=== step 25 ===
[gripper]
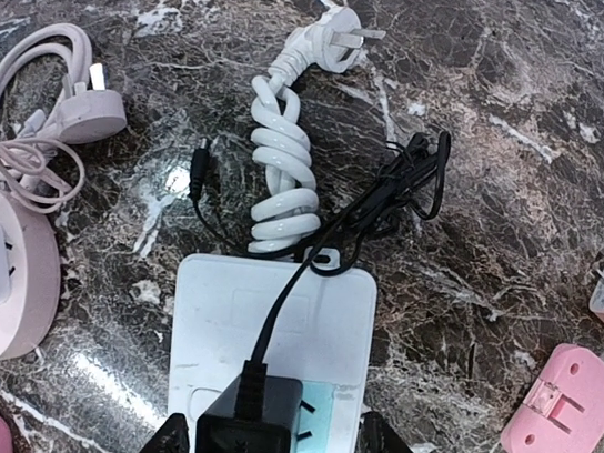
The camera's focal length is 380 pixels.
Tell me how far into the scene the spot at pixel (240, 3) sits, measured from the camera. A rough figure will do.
Around 8 inches
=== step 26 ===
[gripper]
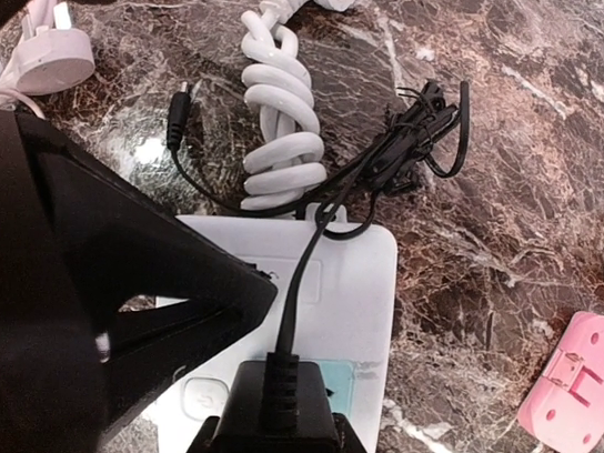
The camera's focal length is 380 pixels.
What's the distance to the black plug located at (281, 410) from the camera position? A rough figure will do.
Around 3 inches
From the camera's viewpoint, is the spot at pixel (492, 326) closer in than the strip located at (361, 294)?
No
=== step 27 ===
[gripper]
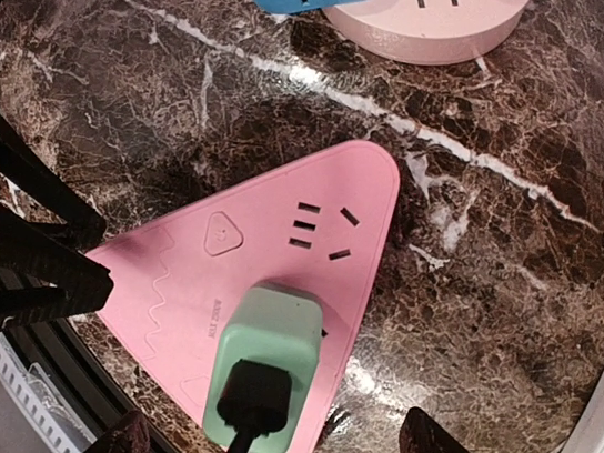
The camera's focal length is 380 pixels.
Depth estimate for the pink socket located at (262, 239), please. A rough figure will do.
Around 5 inches
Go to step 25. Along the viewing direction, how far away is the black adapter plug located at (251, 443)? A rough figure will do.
Around 3 inches
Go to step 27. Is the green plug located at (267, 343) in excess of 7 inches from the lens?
No
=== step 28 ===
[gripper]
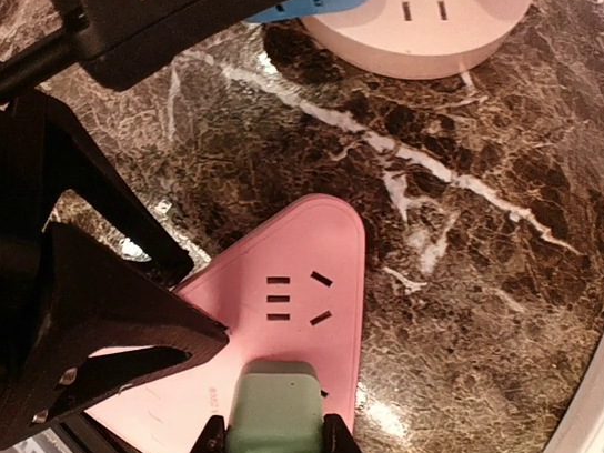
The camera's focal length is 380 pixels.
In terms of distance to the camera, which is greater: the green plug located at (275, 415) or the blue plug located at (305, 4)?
The blue plug
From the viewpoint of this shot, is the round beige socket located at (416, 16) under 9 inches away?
Yes
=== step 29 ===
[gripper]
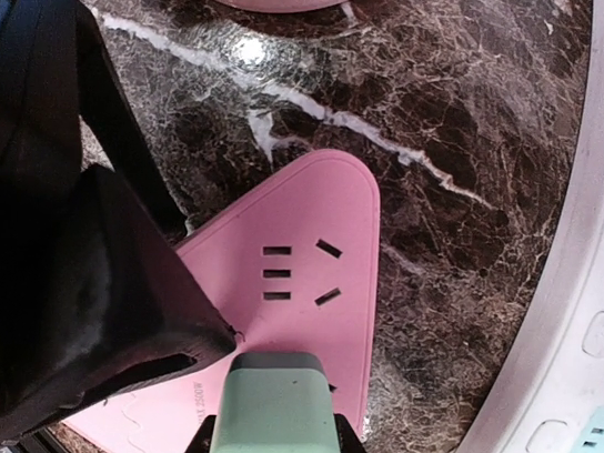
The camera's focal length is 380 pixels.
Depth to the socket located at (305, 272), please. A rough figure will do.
Around 4 inches
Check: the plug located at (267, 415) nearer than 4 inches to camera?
Yes
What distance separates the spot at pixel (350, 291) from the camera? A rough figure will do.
Around 4 inches
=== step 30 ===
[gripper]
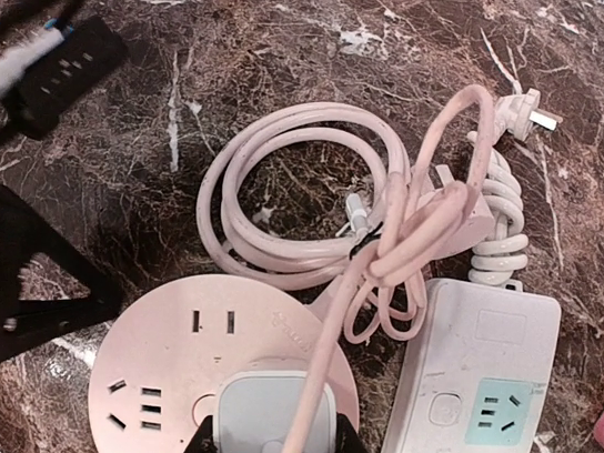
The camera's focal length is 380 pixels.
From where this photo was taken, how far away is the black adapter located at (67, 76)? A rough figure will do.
Around 4 inches
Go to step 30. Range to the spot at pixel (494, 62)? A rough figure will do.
Around 9 inches
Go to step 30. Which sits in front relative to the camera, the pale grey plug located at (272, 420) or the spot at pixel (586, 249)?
The pale grey plug located at (272, 420)
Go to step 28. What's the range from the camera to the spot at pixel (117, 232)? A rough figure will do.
Around 7 inches
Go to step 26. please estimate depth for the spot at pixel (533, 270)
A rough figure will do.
Around 6 inches
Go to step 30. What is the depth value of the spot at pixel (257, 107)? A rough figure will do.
Around 8 inches
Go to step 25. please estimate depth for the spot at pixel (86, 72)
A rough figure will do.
Around 7 inches
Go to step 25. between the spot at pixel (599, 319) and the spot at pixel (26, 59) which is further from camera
The spot at pixel (26, 59)
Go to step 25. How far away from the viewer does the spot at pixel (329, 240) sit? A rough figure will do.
Around 6 inches
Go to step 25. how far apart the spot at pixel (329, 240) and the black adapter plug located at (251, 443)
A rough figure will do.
Around 3 inches
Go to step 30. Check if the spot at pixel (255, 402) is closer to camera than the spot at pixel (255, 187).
Yes
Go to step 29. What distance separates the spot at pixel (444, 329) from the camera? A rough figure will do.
Around 5 inches
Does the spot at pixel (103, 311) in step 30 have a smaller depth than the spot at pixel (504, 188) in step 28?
No
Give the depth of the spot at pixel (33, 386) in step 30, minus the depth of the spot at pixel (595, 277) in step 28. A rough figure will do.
2 inches
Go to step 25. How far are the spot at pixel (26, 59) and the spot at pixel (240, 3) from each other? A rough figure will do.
Around 6 inches
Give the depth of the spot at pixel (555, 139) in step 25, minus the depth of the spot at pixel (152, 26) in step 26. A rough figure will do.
1 inch
